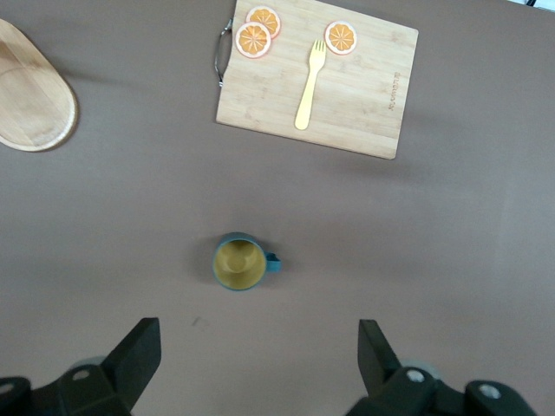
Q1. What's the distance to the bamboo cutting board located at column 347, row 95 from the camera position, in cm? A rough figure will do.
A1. I'd say 60 centimeters.

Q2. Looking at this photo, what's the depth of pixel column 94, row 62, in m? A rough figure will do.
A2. 0.54 meters.

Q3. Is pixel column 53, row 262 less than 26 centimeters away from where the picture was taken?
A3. No

